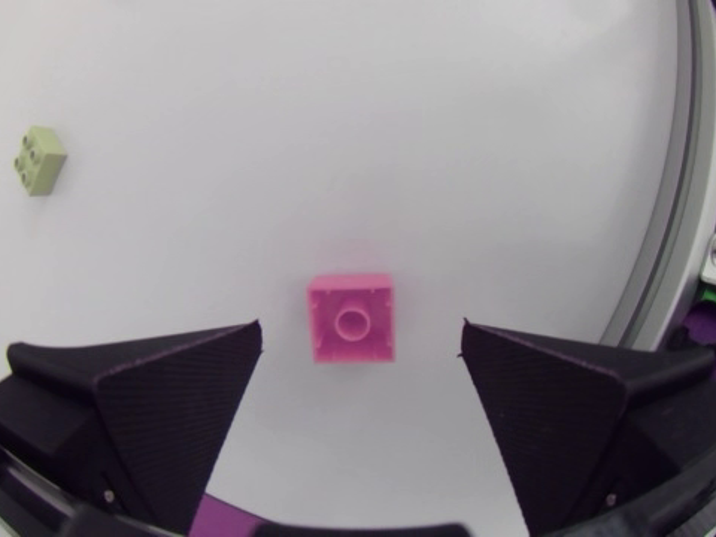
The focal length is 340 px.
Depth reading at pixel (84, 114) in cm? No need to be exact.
Close to 13 centimetres.

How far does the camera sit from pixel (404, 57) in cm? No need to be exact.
I'd estimate 12 centimetres.

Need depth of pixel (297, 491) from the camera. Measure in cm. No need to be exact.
Its depth is about 17 centimetres.

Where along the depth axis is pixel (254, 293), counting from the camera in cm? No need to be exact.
Roughly 15 centimetres from the viewpoint.

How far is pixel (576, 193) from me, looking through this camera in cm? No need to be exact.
Depth: 13 centimetres.

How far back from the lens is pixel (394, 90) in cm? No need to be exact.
Approximately 13 centimetres.

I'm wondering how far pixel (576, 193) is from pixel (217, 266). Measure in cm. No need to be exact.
roughly 17 centimetres

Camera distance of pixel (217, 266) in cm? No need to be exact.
15 centimetres.

